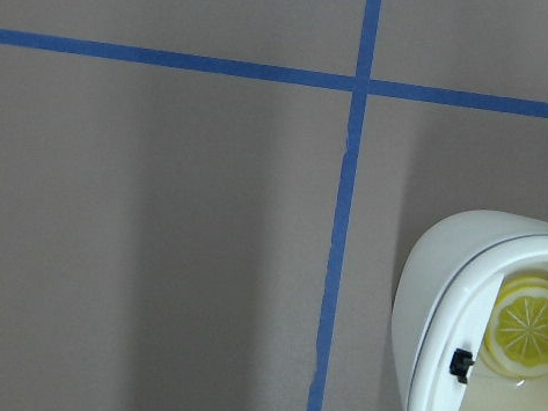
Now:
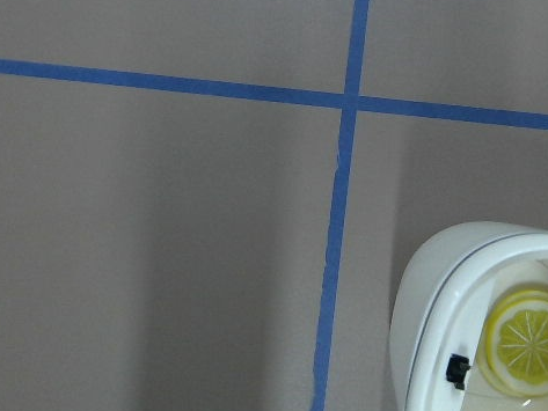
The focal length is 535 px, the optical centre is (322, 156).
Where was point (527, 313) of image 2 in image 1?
[526, 299]
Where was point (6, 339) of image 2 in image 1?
[17, 308]
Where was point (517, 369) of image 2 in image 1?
[513, 352]
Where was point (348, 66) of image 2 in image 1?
[360, 49]
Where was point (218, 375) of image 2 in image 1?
[223, 348]
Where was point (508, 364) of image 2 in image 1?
[504, 346]
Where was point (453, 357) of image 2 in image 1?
[457, 351]
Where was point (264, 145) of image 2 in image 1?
[273, 126]
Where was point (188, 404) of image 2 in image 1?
[194, 374]
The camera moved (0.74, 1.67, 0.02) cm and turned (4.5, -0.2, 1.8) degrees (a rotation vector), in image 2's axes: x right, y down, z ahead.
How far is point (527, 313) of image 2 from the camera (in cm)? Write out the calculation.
Same point in image 1: (526, 299)
Lens distortion: small
With the camera's turn undone = (526, 299) rotated by (-4.5, 0.2, -1.8) degrees = (538, 339)
Disparity in y = 339 - 313 = 26 px
Pixels from centre = 339 - 156 = 183 px
Depth = (focal length * move down - pixels from centre * move ahead) / disparity = (535 * 1.67 - 183 * 0.02) / 26 = (893.45 - 3.66) / 26 = 889.79 / 26 = 34.2 cm
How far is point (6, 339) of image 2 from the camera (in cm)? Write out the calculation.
Same point in image 1: (17, 308)
Lens distortion: small
With the camera's turn undone = (17, 308) rotated by (-4.5, 0.2, -1.8) degrees = (17, 364)
Disparity in y = 364 - 339 = 25 px
Pixels from centre = 364 - 156 = 208 px
Depth = (focal length * move down - pixels from centre * move ahead) / disparity = (535 * 1.67 - 208 * 0.02) / 25 = (893.45 - 4.16) / 25 = 889.29 / 25 = 35.6 cm
